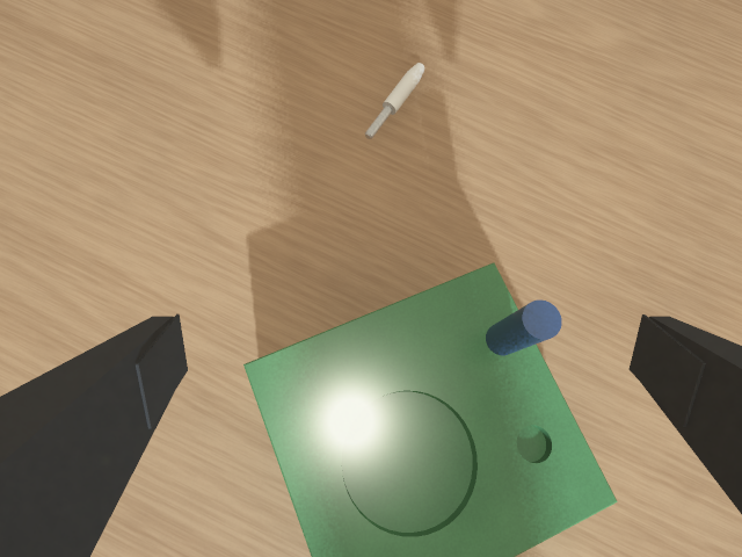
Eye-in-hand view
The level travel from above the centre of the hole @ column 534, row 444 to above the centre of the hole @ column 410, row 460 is 1.6 inches.
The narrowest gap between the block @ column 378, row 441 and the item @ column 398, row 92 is 3.0 inches.
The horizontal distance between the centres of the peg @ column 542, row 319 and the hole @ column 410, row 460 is 1.9 inches.
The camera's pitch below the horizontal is 73°.
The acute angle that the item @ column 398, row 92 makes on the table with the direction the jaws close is 57°.
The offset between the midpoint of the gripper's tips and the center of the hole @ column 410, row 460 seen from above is 1.1 inches.
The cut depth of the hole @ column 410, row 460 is 0.2 inches.
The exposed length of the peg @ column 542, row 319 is 1.3 inches.
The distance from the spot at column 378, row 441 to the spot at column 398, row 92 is 5.9 inches.
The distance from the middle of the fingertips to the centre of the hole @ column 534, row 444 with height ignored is 2.0 inches.
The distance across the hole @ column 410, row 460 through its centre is 1.6 inches.
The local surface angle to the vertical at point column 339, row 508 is 90°.
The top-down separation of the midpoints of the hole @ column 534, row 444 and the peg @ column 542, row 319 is 1.3 inches.
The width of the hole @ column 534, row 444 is 0.4 inches.
